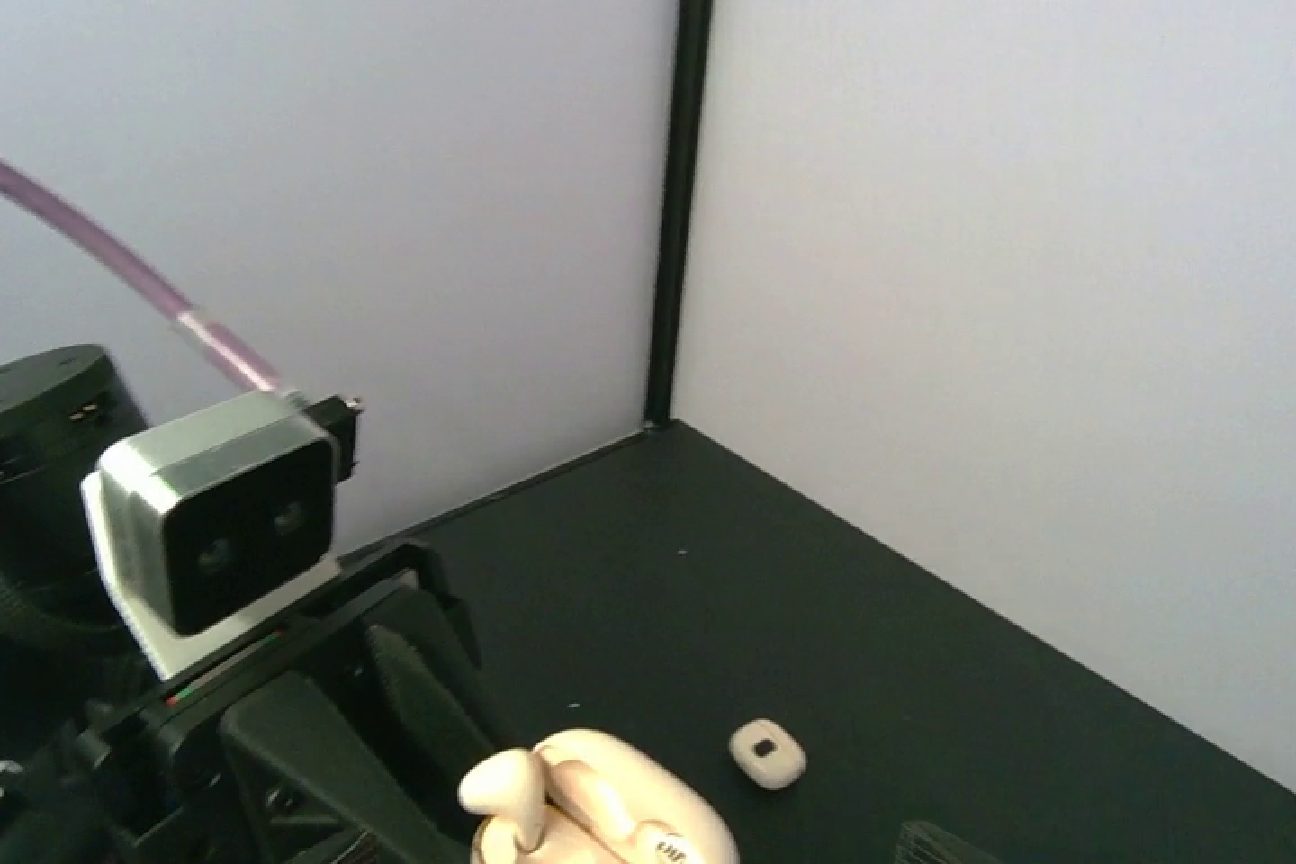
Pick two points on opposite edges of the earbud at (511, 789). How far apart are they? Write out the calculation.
Physical size ≈ 1.9 cm
Opposite edges: (477, 765), (544, 814)
Size in pixels = √((544 − 477)² + (814 − 765)²) = 83 px
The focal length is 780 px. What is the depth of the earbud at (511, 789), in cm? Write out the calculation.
Distance = focal length × physical size ÷ size in pixels = 780 × 1.9 ÷ 83 = 17.9 cm
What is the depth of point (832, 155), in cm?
77.0
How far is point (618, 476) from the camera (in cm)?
93.9
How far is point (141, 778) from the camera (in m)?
0.17
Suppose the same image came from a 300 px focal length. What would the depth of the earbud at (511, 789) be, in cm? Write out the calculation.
Distance = focal length × physical size ÷ size in pixels = 300 × 1.9 ÷ 83 = 6.9 cm
